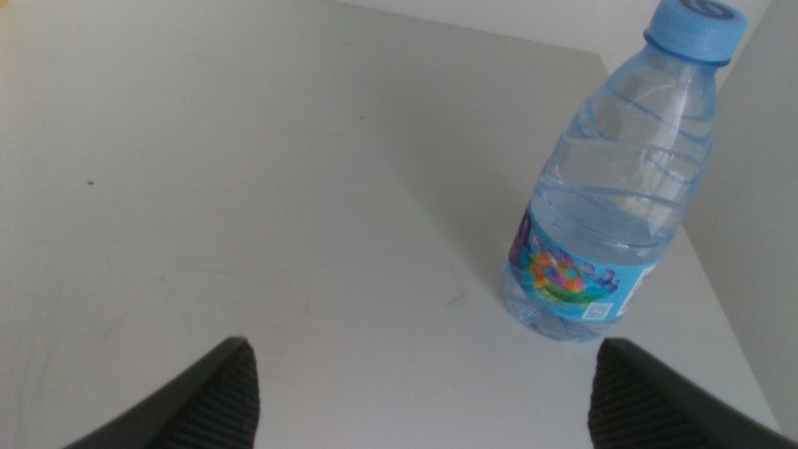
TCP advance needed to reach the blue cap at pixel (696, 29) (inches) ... 4.3
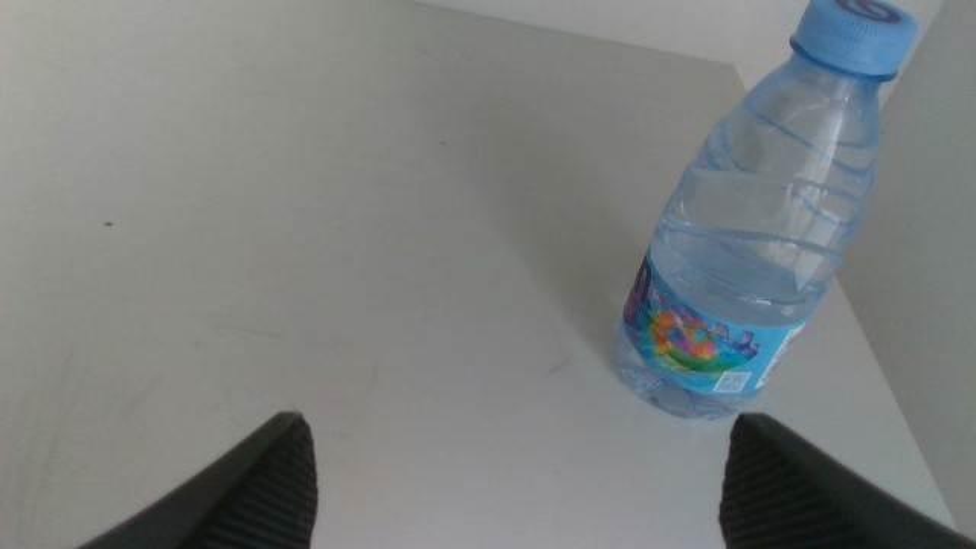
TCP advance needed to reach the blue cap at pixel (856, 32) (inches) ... 4.2
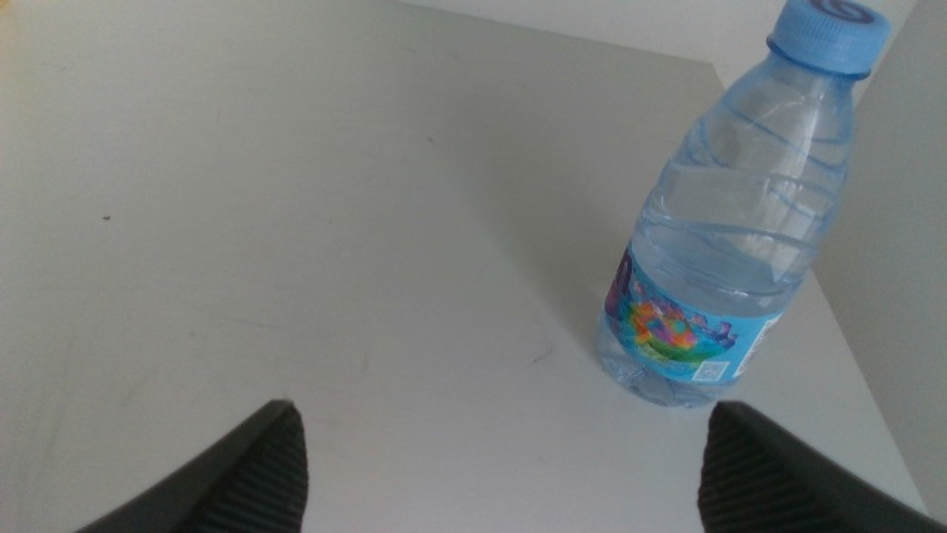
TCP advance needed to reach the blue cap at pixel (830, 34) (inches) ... 4.2
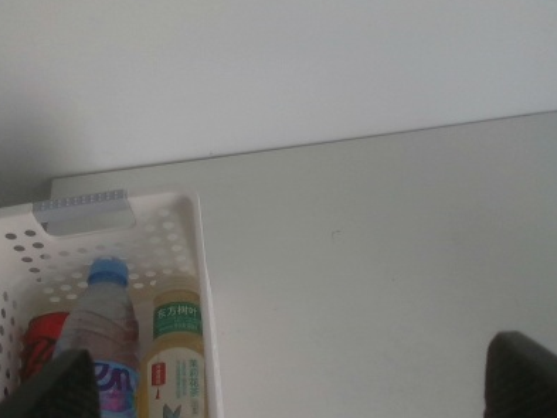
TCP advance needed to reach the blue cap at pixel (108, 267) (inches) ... 15.1
